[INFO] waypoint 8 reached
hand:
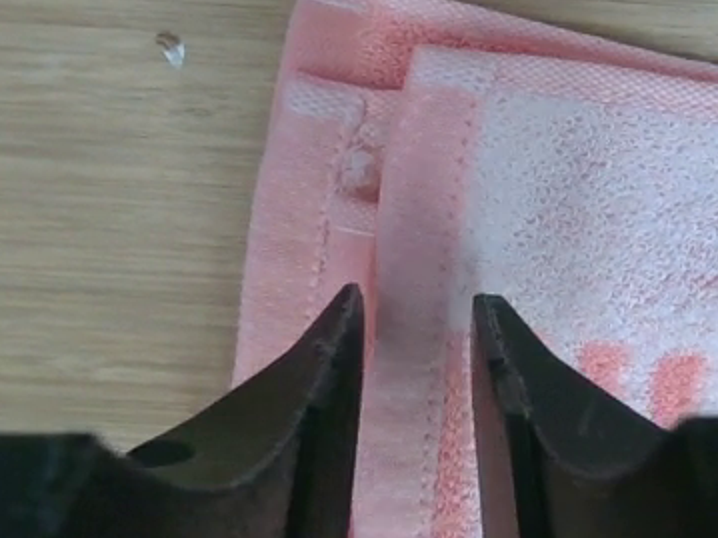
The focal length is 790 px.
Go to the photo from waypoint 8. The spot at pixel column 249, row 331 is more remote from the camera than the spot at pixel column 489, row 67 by 2.8 centimeters.
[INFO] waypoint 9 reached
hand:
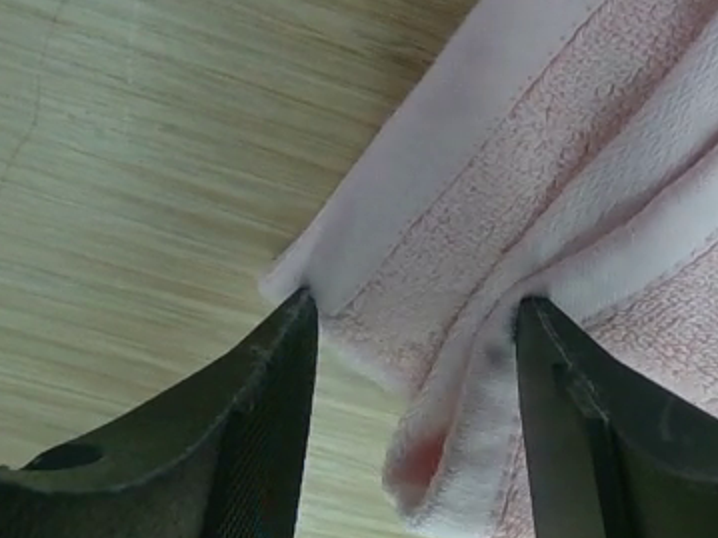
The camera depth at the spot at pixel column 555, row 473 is 10.1 centimeters.
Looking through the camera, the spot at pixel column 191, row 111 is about 14.3 centimeters away.
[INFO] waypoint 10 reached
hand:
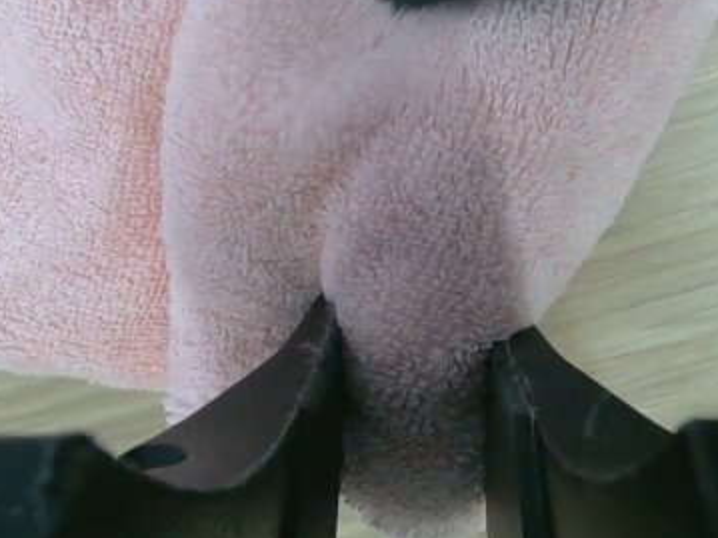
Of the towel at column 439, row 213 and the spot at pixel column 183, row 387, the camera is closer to the towel at column 439, row 213.
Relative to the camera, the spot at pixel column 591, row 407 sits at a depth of 9.1 centimeters.
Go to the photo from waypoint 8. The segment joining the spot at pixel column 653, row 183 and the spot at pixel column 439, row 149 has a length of 4.3 centimeters.
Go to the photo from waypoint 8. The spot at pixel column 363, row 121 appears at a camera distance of 15.4 centimeters.
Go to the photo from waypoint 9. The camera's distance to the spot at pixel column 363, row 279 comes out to 15.5 centimeters.
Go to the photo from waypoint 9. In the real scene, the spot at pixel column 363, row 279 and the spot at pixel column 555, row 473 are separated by 6.4 centimeters, point to point.
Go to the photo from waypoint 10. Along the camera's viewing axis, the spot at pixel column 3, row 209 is 17.6 centimeters out.
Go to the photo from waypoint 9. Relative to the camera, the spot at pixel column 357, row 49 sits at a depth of 13.6 centimeters.
